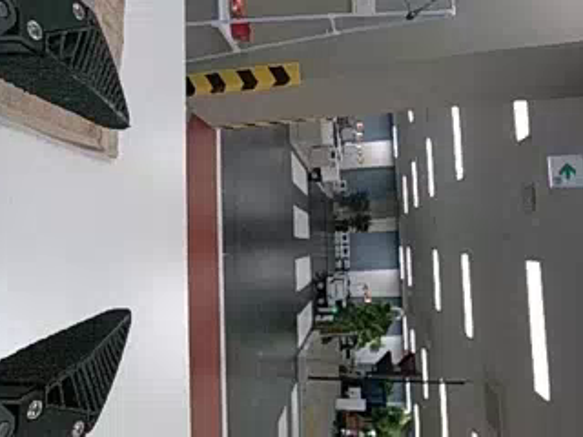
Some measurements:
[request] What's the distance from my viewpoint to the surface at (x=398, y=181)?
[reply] Roughly 407.5 in.
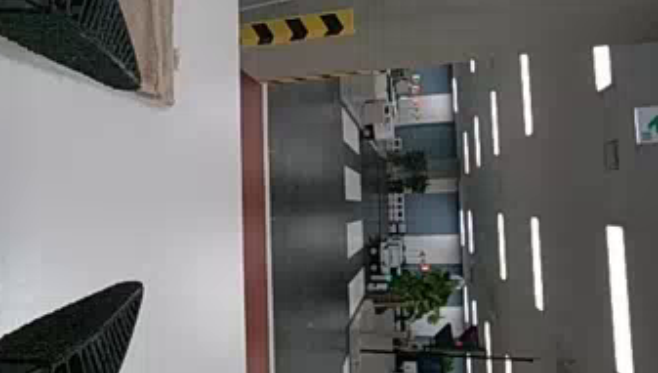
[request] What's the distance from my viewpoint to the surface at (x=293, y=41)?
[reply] Roughly 91.8 in.
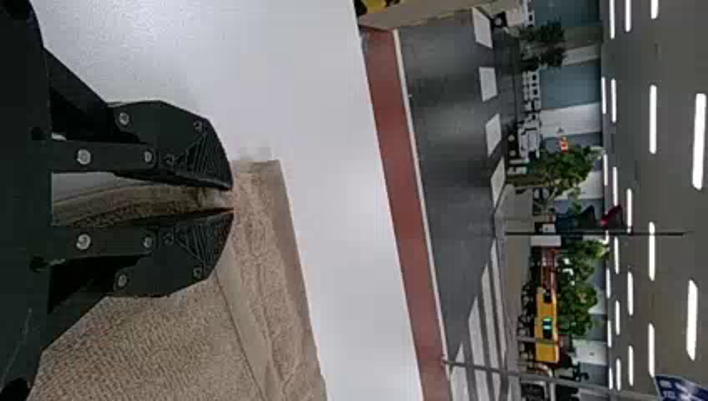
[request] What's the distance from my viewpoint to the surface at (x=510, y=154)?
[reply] Roughly 354.1 in.
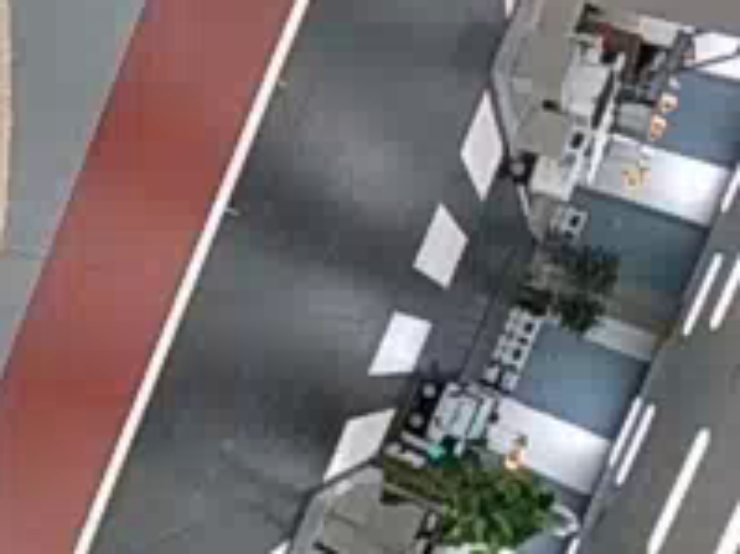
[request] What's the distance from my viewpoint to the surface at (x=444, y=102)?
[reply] Roughly 218.9 in.
